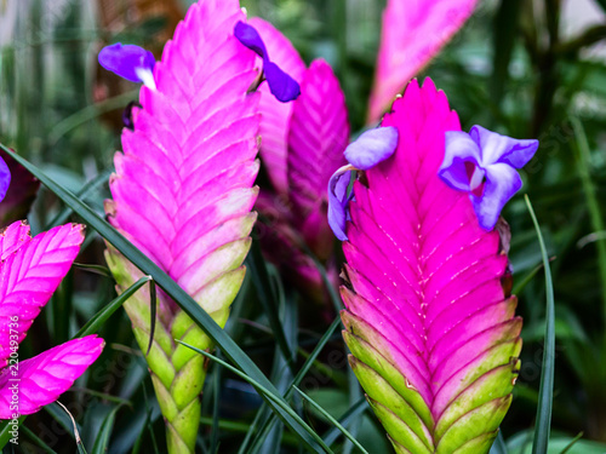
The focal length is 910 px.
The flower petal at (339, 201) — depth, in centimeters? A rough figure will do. ~27 cm.
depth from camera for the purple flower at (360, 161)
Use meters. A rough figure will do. ~0.26 m.
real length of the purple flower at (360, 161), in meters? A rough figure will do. ~0.03 m.
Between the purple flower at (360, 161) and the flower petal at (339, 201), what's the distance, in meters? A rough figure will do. ~0.02 m.
